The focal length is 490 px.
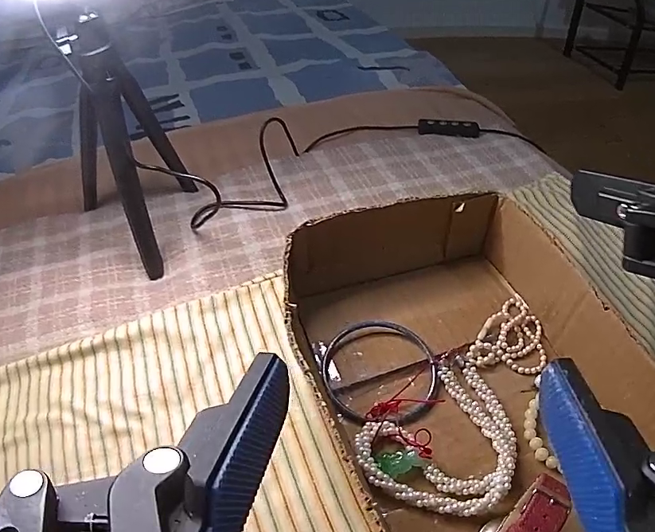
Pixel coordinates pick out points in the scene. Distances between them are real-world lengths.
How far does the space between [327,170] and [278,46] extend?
42.1 cm

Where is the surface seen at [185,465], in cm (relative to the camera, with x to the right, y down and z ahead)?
(-2.7, 3.6, 8.2)

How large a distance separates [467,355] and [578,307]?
0.078 m

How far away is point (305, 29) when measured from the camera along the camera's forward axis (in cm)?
84.6

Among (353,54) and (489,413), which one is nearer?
(489,413)

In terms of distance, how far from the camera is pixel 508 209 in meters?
0.332

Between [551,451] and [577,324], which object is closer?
[551,451]

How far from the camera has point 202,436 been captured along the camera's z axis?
9.3cm

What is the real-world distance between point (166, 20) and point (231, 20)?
0.149m

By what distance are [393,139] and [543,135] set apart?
90.6cm

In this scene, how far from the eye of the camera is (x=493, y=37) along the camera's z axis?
5.901ft

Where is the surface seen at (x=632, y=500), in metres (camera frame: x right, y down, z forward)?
(0.049, 0.041, 0.064)

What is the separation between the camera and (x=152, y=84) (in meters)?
0.668

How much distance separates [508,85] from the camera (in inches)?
57.16

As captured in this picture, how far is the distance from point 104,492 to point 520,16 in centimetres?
219.0

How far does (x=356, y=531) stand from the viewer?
23.3 centimetres

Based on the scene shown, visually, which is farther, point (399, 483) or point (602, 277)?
point (602, 277)

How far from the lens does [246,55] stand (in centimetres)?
74.4

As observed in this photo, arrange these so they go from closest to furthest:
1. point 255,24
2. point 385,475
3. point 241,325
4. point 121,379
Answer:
point 385,475 → point 121,379 → point 241,325 → point 255,24

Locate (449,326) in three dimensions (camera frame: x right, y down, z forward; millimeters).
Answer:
(81, 41, 322)

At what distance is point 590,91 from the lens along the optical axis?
4.804ft

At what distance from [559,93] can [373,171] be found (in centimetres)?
129.4

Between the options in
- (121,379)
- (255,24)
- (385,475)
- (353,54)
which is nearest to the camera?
(385,475)
